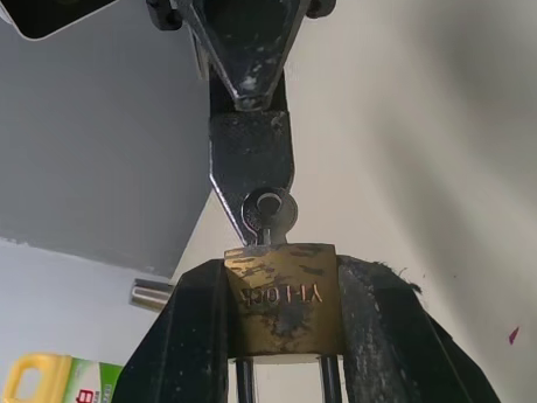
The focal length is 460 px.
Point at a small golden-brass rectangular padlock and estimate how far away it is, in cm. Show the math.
Location: (283, 283)
Opposite edges: (281, 244), (287, 353)
Apparent span = sqrt((287 - 281)^2 + (353 - 244)^2) = 109 px
Real span: about 2.2 cm
Distance = focal length * real span / apparent span = 460 * 2.2 / 109 = 9.3 cm
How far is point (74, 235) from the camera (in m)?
0.803
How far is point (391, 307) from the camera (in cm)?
7.2
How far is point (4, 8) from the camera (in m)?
0.135
